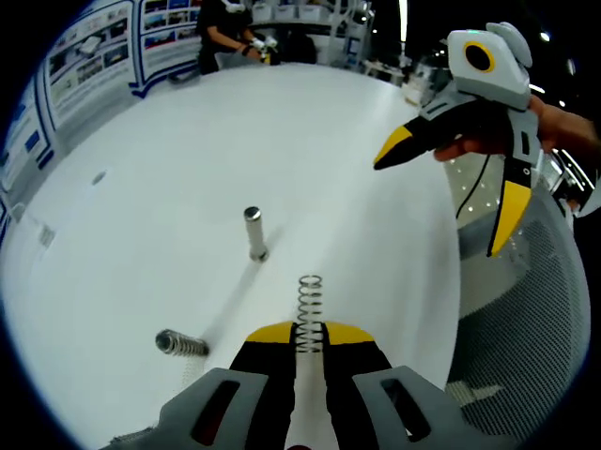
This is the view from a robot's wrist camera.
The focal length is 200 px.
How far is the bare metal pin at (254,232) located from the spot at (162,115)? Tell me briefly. Roughly 53.6 centimetres.
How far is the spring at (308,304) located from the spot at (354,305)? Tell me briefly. Roughly 4.1 centimetres.
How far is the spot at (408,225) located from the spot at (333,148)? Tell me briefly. Roughly 17.2 centimetres.
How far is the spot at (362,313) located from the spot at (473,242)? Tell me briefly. Roughly 20.4 centimetres.
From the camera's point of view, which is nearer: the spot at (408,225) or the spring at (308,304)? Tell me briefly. The spring at (308,304) is nearer.
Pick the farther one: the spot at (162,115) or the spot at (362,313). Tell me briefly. The spot at (162,115) is the farther one.
